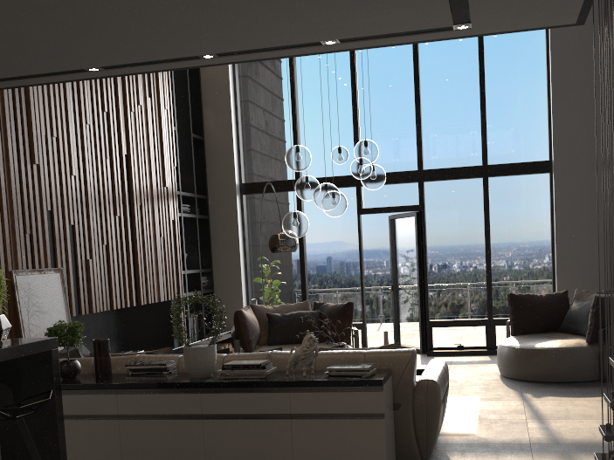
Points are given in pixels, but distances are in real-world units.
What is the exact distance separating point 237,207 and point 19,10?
23.7ft

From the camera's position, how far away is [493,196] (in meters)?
10.3

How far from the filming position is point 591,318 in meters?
7.71

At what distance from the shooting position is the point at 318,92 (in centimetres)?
1091

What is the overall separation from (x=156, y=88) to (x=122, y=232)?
2044 mm

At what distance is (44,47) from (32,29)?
0.34m

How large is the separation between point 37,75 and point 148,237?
3859 millimetres

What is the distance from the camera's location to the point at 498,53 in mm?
10333

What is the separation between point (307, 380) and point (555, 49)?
6958 mm

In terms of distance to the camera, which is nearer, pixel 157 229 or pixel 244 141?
pixel 157 229

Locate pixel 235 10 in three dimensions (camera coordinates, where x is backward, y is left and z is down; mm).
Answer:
(-3830, 342, -1049)

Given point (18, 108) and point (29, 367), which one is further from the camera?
point (18, 108)

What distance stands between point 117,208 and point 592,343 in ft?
16.7

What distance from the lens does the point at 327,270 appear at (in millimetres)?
10833

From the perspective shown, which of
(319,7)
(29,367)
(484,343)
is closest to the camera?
(29,367)

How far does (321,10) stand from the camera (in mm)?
3890

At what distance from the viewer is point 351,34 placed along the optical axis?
4.33m

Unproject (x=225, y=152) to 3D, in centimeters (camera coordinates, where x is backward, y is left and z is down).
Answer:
(-1094, 114, -107)

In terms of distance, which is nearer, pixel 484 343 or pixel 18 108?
pixel 18 108

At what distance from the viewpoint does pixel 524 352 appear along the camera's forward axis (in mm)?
7882

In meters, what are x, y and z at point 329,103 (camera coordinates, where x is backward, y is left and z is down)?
(-10.87, -0.32, -1.74)

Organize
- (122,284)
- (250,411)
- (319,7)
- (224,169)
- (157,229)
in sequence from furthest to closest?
(224,169) > (157,229) > (122,284) > (250,411) > (319,7)

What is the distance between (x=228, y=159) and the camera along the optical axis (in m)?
10.9
